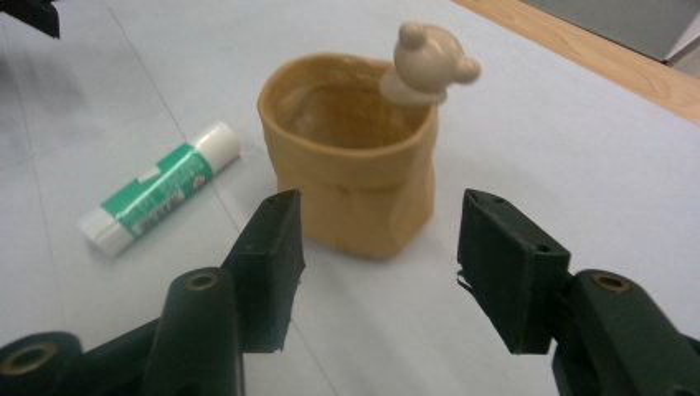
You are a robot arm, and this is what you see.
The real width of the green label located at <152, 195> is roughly 0.022m.
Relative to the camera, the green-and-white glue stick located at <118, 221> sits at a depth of 0.182m.
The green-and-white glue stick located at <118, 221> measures 0.023m across.
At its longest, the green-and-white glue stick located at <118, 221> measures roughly 0.093m.
